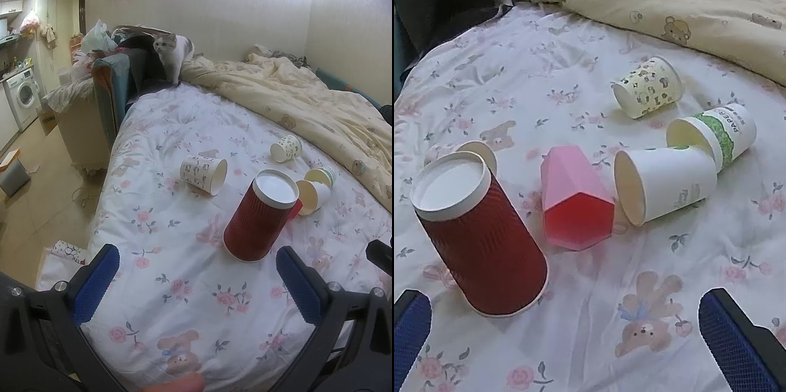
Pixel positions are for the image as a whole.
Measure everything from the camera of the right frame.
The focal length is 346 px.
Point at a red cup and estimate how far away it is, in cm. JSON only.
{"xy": [482, 236], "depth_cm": 23.4}
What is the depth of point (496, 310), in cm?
28.2
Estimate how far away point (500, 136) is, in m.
0.47
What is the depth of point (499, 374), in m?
0.25
